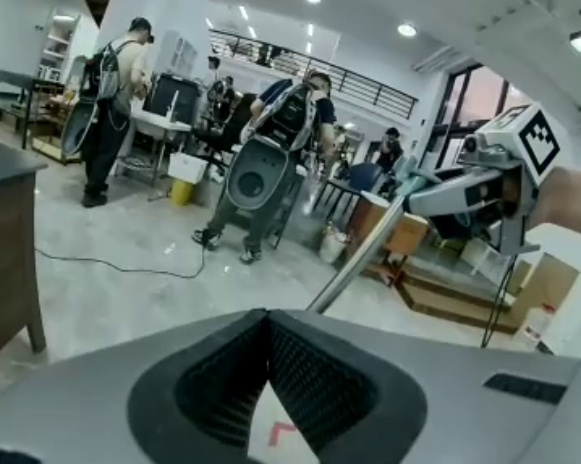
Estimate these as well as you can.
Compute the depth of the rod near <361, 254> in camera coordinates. 225 mm
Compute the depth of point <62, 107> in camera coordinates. 1820 mm
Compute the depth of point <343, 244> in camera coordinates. 2384 mm
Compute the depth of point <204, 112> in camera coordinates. 2893 mm
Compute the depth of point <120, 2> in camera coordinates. 1603 mm
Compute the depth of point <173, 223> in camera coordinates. 1917 mm
